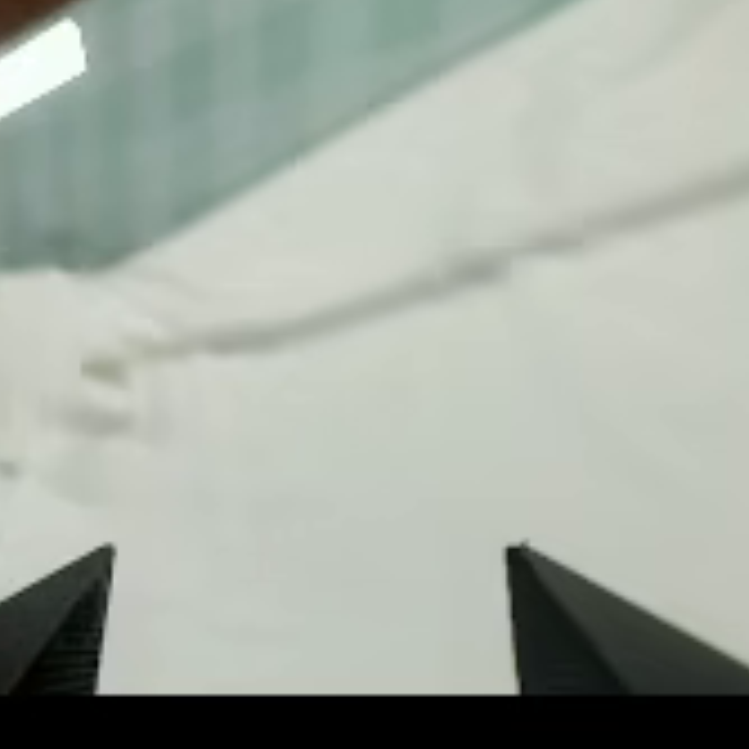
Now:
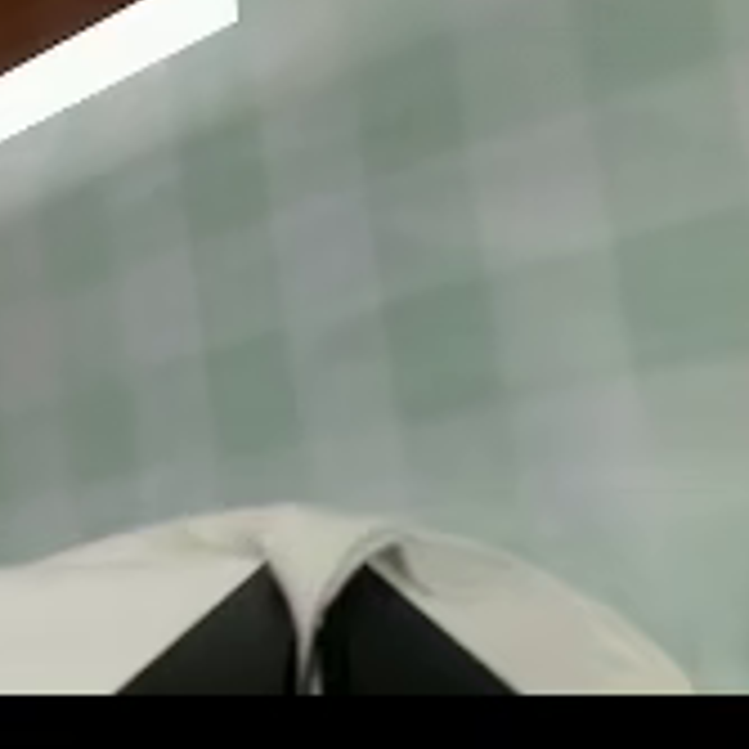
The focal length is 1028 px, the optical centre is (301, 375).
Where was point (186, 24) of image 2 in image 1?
out of view
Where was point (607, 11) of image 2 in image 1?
out of view
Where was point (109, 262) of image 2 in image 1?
[433, 28]
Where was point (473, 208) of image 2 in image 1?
out of view
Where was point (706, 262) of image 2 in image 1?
out of view
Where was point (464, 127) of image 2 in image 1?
out of view
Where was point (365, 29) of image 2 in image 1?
out of view
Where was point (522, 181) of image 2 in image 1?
out of view
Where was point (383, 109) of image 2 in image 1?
out of view
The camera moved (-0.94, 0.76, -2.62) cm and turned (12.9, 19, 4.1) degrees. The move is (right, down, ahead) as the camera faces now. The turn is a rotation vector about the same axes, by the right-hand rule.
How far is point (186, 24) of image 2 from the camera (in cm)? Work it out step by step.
Same point in image 1: out of view, so can't triangulate
Depth by eye ≈ 40.5 cm
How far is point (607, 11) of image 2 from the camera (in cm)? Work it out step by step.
Same point in image 1: out of view, so can't triangulate
Depth by eye ≈ 31.2 cm
